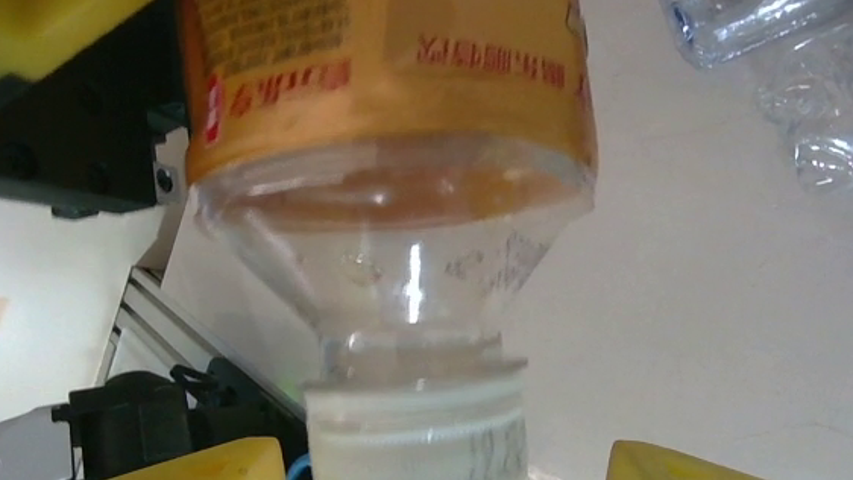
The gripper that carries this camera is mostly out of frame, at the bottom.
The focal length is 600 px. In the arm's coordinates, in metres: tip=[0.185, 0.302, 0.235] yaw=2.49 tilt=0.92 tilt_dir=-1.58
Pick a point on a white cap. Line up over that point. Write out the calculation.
White cap: at (431, 456)
Spot straight below the gripper: (751, 420)
Error right in the image ≈ 0.014 m (measured in the arm's xy plane; from this camera angle, the point appears left of the landing spot)
Error up in the image ≈ 0.005 m (measured in the arm's xy plane; from this camera angle, the point appears below the landing spot)
Image right, in the arm's axes = (cos(yaw), sin(yaw)) = (cos(2.49), sin(2.49)) = (-0.795, 0.606)
Image up, in the arm's axes = (-sin(yaw), cos(yaw)) = (-0.606, -0.795)
Move = error right · image right + error up · image up = 0.014 · (-0.795, 0.606) + 0.005 · (-0.606, -0.795) = (-0.014, 0.005) m
New position = tip + move = (0.185, 0.302) + (-0.014, 0.005) = (0.171, 0.307) m
Distance to move = √((-0.014)² + 0.005²) = 0.015 m
Lined up already (within 0.02 m)? 0.015 < 0.02, so yes
